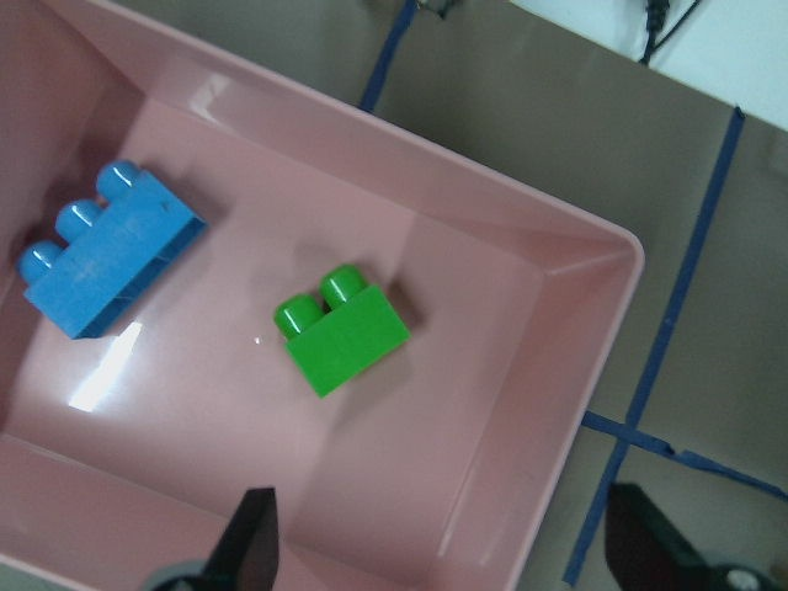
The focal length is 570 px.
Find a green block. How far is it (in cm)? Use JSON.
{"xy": [333, 345], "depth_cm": 32.4}
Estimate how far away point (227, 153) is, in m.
0.35
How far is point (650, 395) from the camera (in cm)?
38.1
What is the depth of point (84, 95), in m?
0.34
